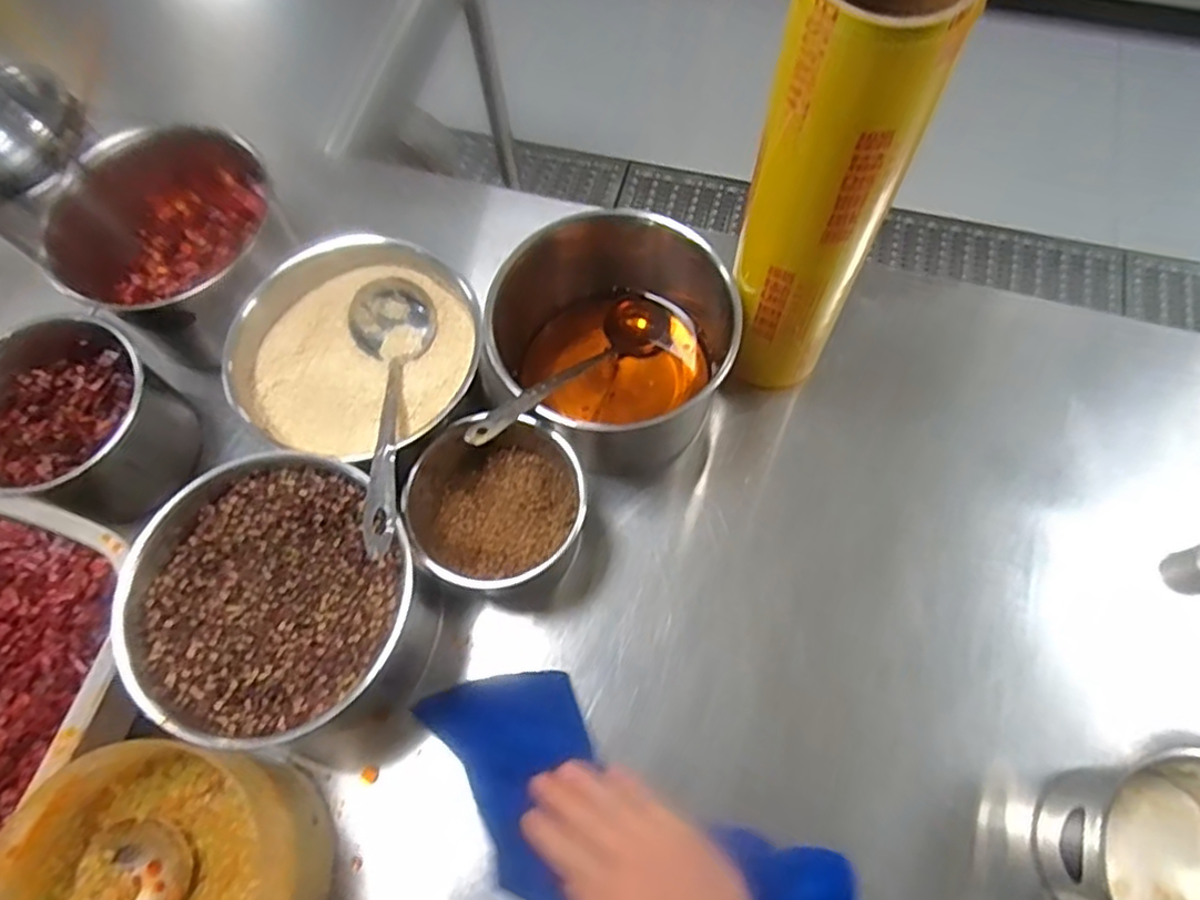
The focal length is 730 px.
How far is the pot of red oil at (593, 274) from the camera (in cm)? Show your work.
Edges: (610, 209), (610, 474)
Actual size: about 22.0 cm
Size in the image = 474 - 209 = 265 px
Depth = focal length * actual size / size in the image = 730 * 22.0 / 265 = 60.6 cm
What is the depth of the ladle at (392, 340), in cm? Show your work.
Edges: (385, 277), (383, 555)
Actual size: about 21.1 cm
Size in the image = sqrt((385 - 383)^2 + (555 - 277)^2) = 278 px
Depth = focal length * actual size / size in the image = 730 * 21.1 / 278 = 55.4 cm
